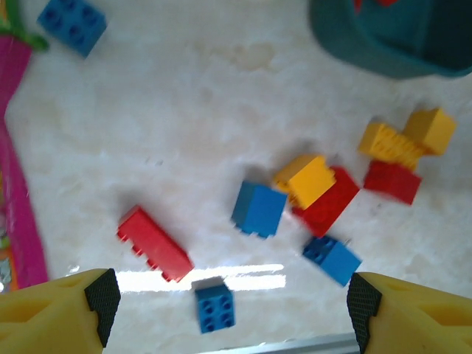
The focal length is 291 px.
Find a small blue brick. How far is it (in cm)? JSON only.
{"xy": [215, 307], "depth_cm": 25.0}
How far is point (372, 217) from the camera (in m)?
0.319
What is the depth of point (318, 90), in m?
0.283
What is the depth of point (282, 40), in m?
0.266
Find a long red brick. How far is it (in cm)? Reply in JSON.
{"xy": [155, 244], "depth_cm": 21.7}
